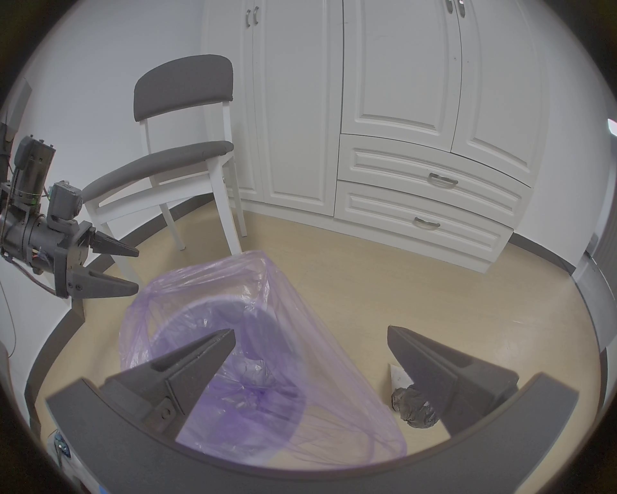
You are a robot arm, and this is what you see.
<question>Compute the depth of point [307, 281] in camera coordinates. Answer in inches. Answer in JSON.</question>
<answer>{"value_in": 22.6}</answer>
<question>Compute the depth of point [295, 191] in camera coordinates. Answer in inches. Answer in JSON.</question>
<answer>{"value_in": 30.7}</answer>
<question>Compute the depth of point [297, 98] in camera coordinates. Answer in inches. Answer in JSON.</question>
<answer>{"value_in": 20.3}</answer>
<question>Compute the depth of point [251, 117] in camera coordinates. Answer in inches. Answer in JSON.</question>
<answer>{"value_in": 24.8}</answer>
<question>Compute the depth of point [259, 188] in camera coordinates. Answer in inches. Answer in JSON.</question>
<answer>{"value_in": 33.6}</answer>
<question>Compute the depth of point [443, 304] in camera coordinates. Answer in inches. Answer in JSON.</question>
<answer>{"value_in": 18.5}</answer>
